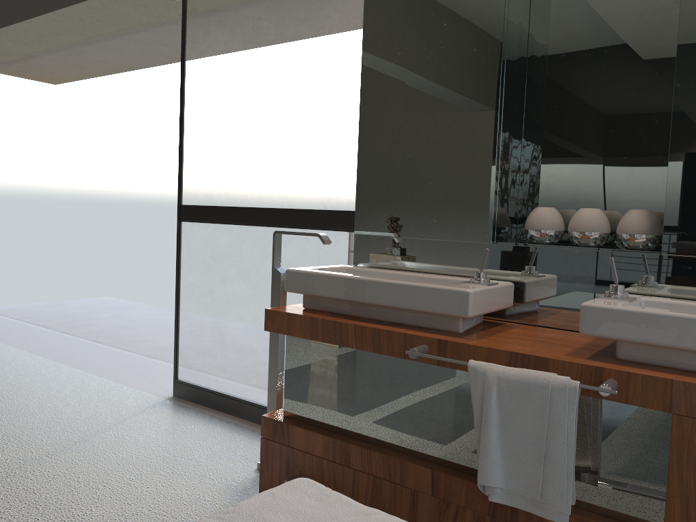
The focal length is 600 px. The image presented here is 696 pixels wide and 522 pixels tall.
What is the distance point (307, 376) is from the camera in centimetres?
217

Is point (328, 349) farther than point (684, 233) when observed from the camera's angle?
Yes

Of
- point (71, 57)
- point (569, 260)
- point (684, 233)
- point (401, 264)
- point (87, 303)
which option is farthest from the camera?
point (87, 303)

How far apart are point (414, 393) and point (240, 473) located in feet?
3.14

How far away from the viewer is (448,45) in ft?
7.33

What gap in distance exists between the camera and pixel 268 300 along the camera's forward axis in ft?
17.8

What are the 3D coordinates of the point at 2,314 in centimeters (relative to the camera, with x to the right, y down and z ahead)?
(-325, 56, 567)

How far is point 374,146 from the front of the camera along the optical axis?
8.09 ft

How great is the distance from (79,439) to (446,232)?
1890 mm

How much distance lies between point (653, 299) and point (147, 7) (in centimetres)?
341

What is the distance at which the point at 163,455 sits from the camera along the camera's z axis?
259 centimetres

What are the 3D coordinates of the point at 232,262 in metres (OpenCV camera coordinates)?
(-1.08, 0.07, 5.64)

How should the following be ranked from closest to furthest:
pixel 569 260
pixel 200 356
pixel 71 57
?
pixel 569 260
pixel 71 57
pixel 200 356

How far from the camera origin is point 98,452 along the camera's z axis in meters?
2.59

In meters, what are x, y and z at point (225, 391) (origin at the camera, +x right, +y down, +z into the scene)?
(-1.60, 1.79, 7.88)

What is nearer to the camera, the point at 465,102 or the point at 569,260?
the point at 569,260

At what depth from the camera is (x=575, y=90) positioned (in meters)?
2.20

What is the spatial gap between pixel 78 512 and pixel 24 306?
4.74 m

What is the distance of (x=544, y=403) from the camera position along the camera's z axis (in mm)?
1518

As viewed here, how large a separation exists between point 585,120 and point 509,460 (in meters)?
1.27

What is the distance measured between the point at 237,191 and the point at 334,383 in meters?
3.86

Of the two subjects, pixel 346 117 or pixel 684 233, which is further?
pixel 346 117

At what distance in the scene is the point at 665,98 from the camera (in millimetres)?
2026
